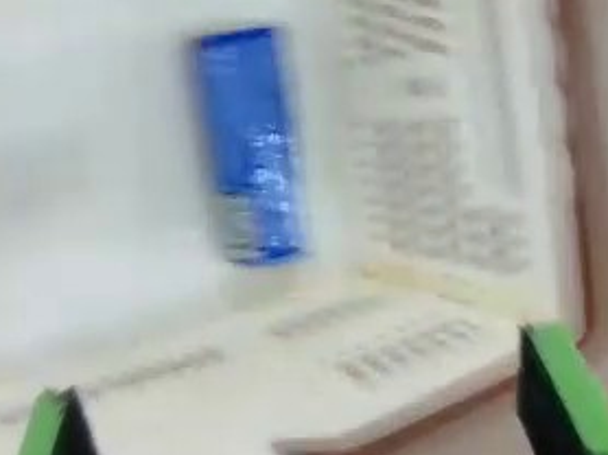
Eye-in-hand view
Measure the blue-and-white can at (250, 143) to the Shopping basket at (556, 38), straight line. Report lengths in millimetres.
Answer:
190 mm
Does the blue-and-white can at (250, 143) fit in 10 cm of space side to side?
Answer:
yes
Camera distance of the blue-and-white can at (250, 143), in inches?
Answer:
17.6 in
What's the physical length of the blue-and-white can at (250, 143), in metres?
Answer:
0.140 m
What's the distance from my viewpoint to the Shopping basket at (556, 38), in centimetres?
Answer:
31.5 cm
